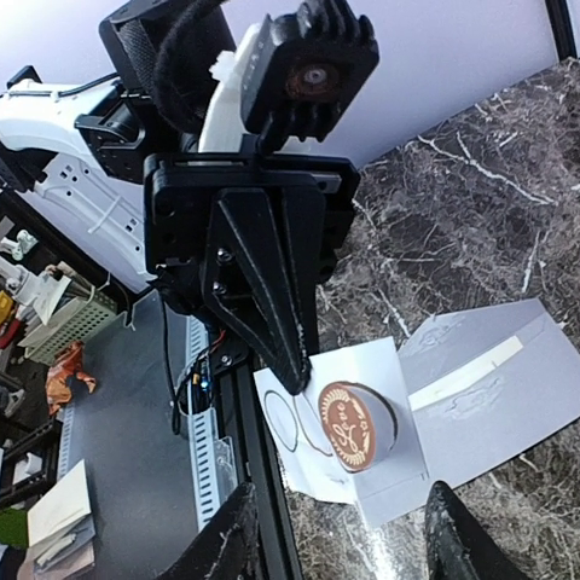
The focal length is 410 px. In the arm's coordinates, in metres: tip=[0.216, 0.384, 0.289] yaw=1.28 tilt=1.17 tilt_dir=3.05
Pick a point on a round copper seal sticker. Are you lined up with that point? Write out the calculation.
Round copper seal sticker: pixel (347, 423)
Where the gripper would land if lowered vertically: (400, 520)
Error right in the image ~ -0.008 m
Error up in the image ~ 0.030 m
Image right, in the arm's axes = (cos(yaw), sin(yaw)) = (cos(1.28), sin(1.28)) = (0.287, 0.958)
Image up, in the arm's axes = (-sin(yaw), cos(yaw)) = (-0.958, 0.287)
Move = error right * image right + error up * image up = -0.008 * (0.287, 0.958) + 0.030 * (-0.958, 0.287) = (-0.031, 0.001) m
New position = tip + move = (0.216, 0.384) + (-0.031, 0.001) = (0.185, 0.385) m
Distance to move = sqrt((-0.031)**2 + 0.001**2) = 0.031 m
Lined up (within 0.02 m)? 0.031 >= 0.02, so no
